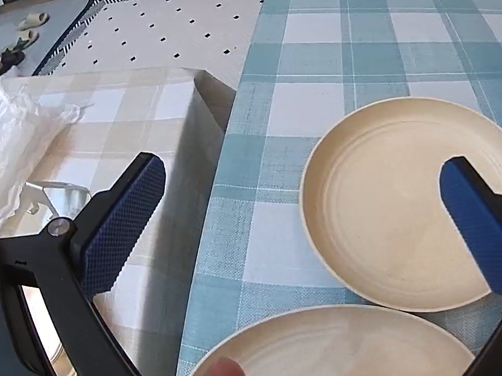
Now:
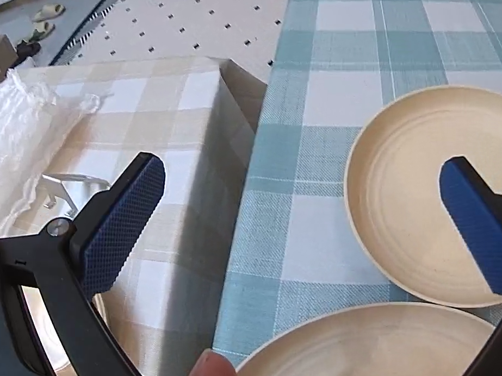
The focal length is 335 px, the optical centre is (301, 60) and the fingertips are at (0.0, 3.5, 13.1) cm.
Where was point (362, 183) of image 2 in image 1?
[319, 191]
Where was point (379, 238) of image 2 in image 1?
[335, 244]
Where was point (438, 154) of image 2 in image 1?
[395, 163]
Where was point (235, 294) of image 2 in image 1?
[201, 294]
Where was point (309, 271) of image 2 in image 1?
[268, 274]
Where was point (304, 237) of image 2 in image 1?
[264, 241]
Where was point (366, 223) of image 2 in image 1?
[322, 230]
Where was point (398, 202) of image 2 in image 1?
[355, 210]
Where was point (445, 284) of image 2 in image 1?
[398, 289]
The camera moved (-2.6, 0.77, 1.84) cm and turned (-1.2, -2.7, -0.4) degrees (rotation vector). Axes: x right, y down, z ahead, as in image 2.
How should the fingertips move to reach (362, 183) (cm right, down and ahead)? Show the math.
Match in image 1: (319, 191)
Lens distortion: too large to triangulate
Depth by eye ≈ 29.5 cm
Right of the camera ≈ 5.7 cm
Down from the camera ≈ 11.6 cm
Offset = (right, down, depth) - fingertips = (5.7, 11.6, 29.5) - (0.0, 3.5, 13.1) = (5.7, 8.1, 16.4) cm
Between the fingers? no
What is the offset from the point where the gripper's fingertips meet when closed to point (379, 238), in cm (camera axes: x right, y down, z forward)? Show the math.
Match in image 1: (335, 244)
Lens distortion: too large to triangulate
Depth by eye ≈ 25.8 cm
Right of the camera ≈ 6.9 cm
Down from the camera ≈ 15.6 cm
Offset = (right, down, depth) - fingertips = (6.9, 15.6, 25.8) - (0.0, 3.5, 13.1) = (6.9, 12.1, 12.7) cm
Between the fingers? no
